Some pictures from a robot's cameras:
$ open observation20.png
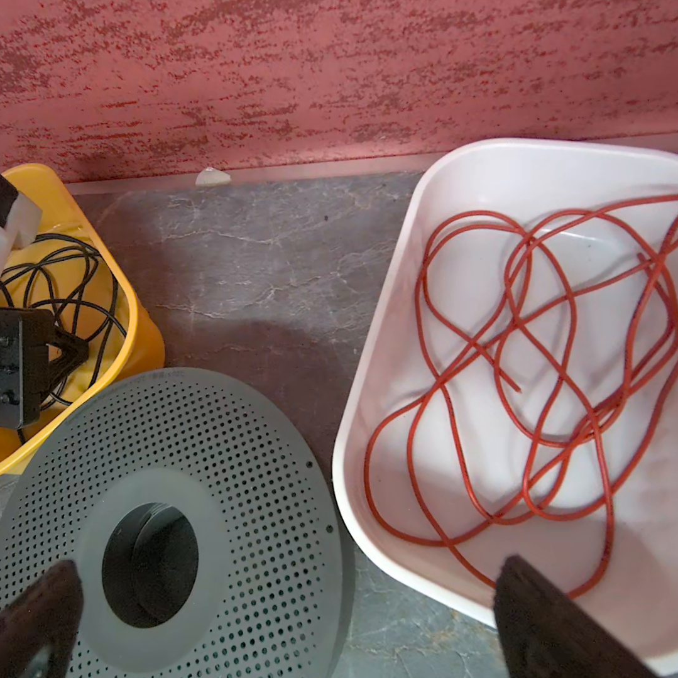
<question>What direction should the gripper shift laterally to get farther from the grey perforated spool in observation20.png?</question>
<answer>right</answer>
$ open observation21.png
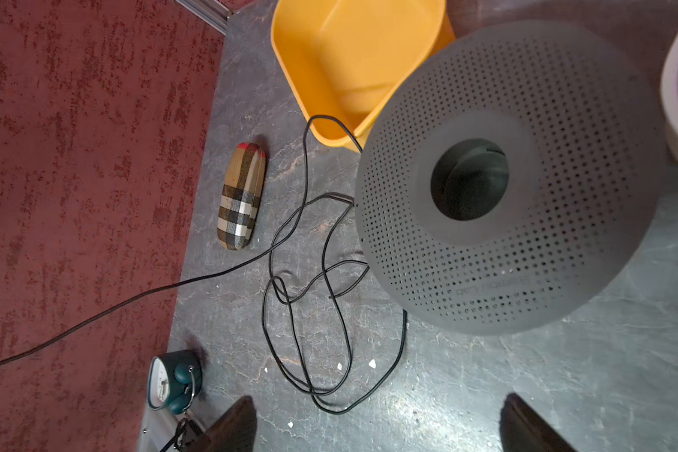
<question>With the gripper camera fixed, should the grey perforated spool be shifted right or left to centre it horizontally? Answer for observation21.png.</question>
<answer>left</answer>
